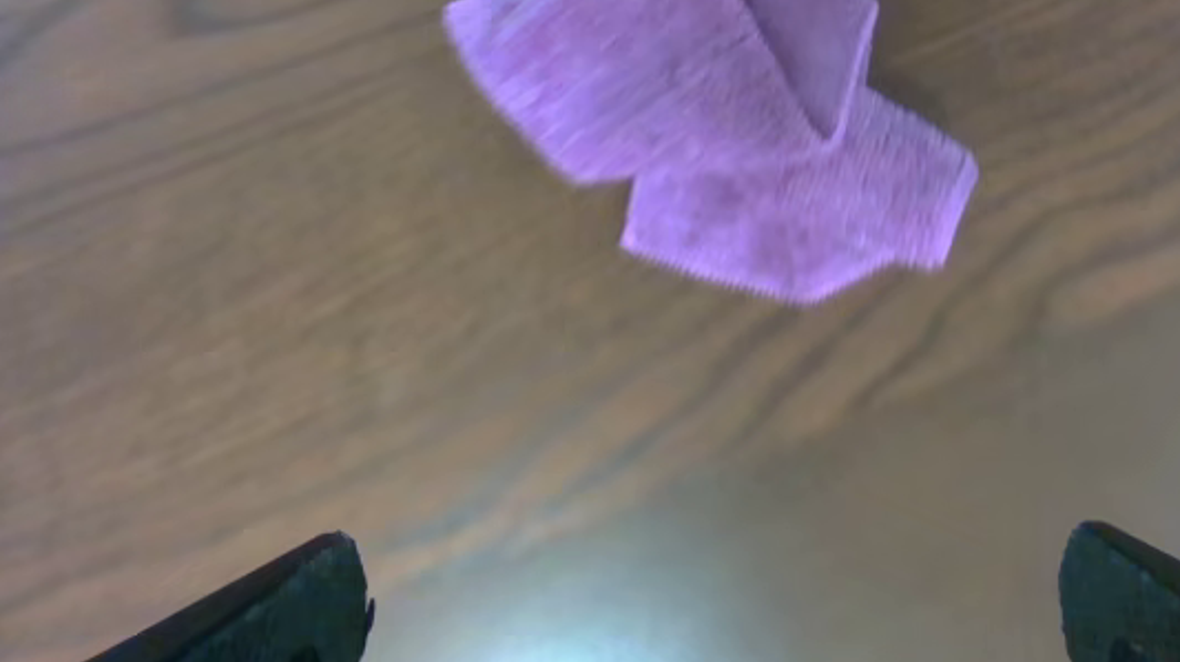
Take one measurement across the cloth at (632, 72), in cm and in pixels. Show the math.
Actual size ≈ 19.7 cm
Opposite edges: (450, 5), (966, 197)
Size in pixels = √((966 - 450)² + (197 - 5)²) = 551 px
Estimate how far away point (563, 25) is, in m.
0.240
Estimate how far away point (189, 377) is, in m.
0.285
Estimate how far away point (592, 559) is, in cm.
27.0
